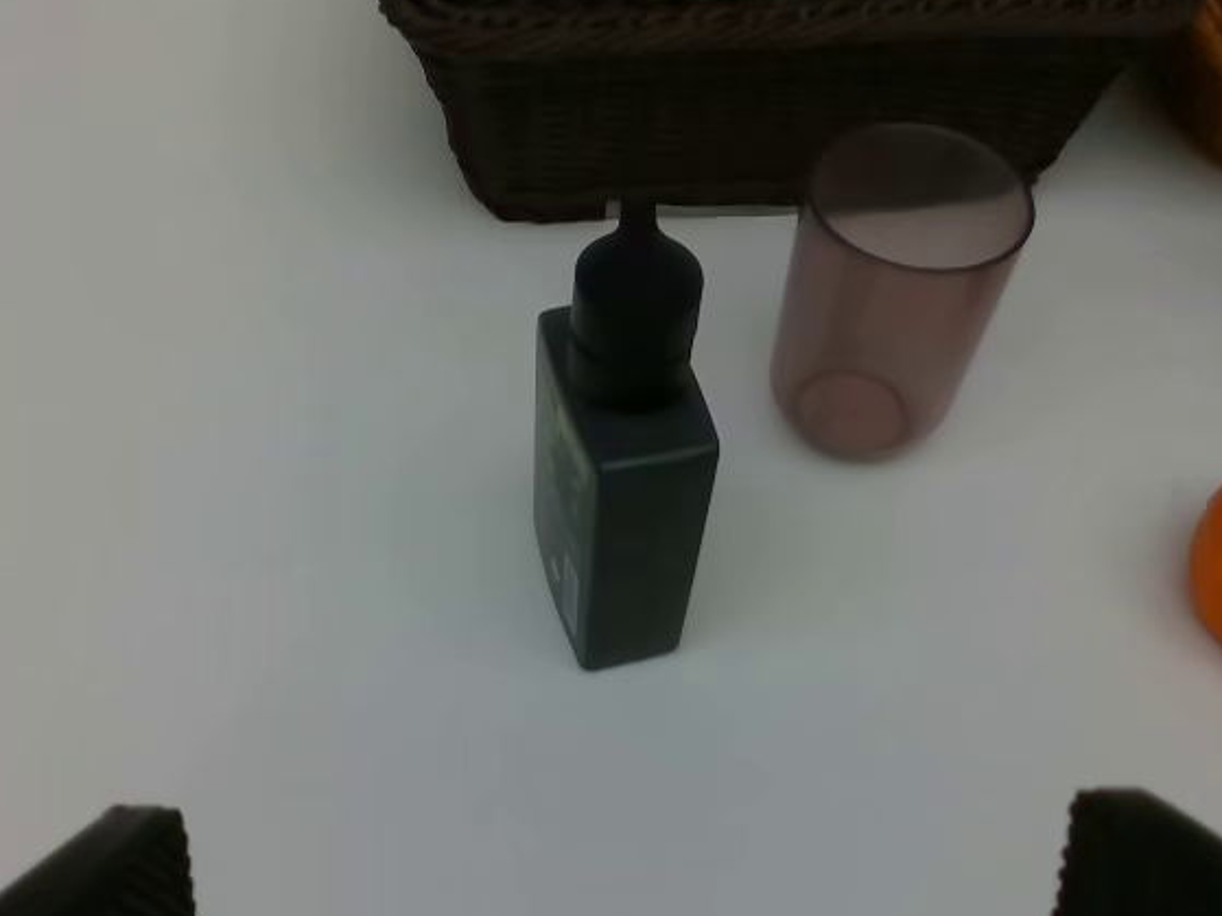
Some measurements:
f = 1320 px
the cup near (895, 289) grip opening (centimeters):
6.5
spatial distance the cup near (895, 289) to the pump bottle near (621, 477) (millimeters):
113
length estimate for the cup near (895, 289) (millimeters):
112
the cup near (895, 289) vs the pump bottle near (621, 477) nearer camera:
pump bottle
